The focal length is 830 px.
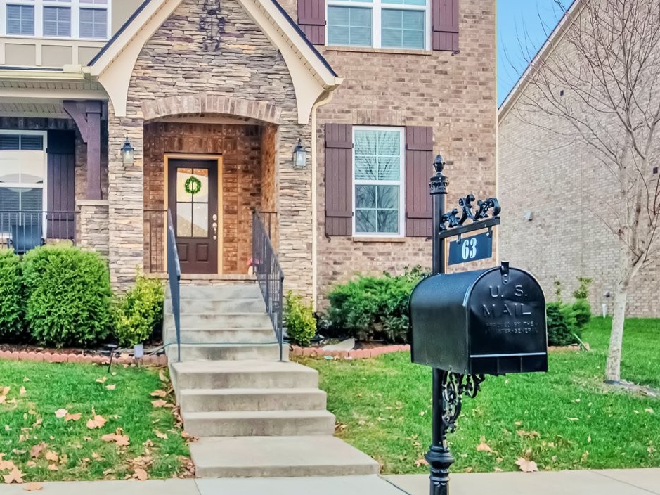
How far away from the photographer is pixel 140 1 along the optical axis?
1632 centimetres

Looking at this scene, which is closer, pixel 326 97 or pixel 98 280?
pixel 98 280

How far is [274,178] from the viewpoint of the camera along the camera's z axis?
12.7 metres

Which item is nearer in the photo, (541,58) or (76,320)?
(76,320)

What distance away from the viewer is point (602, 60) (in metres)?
11.7

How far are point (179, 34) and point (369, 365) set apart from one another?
5.57 meters

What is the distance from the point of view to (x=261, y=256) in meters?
12.7

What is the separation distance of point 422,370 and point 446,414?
6.91 m

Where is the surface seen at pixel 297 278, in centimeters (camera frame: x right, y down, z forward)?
(-49, 46, 1233)

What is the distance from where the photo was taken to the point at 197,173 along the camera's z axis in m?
14.9

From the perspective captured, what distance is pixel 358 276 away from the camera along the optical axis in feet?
47.9

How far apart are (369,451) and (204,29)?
24.2ft

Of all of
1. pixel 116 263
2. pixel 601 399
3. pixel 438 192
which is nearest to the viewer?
pixel 438 192

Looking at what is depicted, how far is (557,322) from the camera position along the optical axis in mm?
13485

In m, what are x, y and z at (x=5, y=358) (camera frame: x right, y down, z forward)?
(-4.16, 1.41, 10.30)

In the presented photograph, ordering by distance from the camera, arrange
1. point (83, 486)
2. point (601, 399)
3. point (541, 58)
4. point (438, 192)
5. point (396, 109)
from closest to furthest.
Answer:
point (438, 192)
point (83, 486)
point (601, 399)
point (396, 109)
point (541, 58)

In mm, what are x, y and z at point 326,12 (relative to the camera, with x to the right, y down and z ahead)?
(-93, -4312, 15560)

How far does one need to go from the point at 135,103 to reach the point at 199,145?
2.77 m

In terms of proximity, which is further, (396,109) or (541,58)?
(541,58)

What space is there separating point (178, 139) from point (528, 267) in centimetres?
1326

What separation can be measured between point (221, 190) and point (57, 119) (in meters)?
3.37

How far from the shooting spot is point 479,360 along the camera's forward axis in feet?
11.4

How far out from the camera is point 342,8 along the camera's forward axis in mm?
15723
